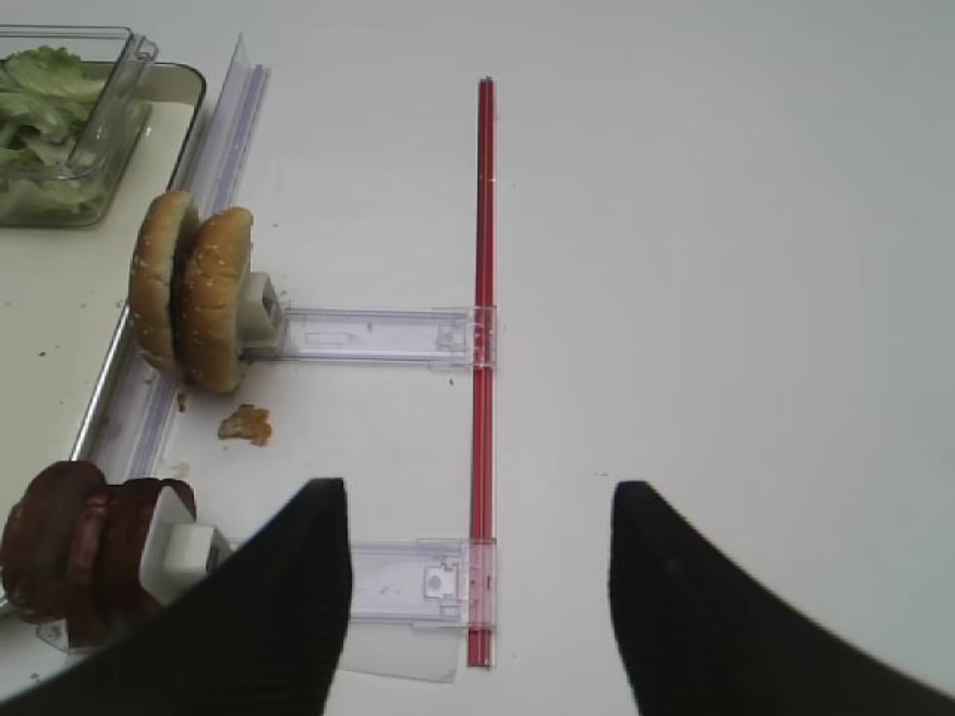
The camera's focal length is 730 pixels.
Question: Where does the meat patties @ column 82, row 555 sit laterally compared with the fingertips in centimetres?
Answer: Left: 14.6 centimetres

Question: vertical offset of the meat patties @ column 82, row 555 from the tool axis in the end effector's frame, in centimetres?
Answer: Down: 10.1 centimetres

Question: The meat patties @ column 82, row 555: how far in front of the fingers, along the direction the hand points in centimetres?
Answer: 12.4 centimetres

